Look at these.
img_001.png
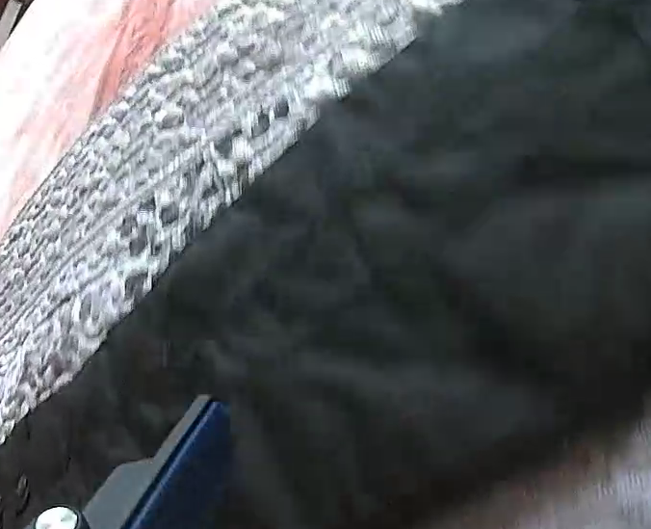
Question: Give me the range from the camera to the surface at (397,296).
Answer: Around 22.5 cm.

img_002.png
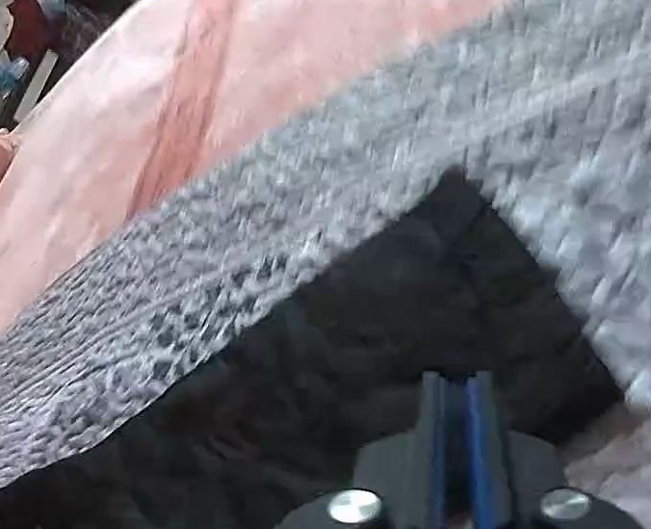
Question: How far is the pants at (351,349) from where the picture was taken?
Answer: Around 40.4 cm.

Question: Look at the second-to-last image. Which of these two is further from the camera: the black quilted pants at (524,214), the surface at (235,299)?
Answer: The surface at (235,299).

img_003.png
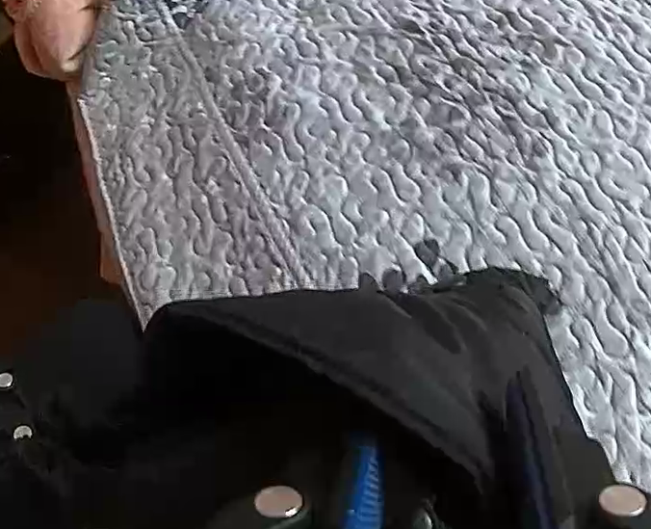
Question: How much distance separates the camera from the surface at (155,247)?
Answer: Around 58.1 cm.

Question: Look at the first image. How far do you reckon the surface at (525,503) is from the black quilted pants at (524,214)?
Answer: Around 10.6 cm.

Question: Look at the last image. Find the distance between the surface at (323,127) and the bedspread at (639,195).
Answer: Around 30.0 cm.

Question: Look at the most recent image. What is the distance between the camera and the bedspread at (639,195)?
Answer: Around 44.1 cm.

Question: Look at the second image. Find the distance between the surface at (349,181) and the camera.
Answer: Around 50.4 cm.

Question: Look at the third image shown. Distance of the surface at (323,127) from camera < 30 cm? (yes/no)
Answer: No.

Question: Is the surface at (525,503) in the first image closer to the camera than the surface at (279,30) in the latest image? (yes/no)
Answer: Yes.

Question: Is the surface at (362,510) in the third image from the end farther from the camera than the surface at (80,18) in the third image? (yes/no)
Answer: No.

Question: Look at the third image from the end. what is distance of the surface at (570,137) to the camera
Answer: Around 19.7 cm.

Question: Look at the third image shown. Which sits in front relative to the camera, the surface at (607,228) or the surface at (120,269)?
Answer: The surface at (607,228).

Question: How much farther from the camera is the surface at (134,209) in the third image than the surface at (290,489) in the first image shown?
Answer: 37.0 cm.

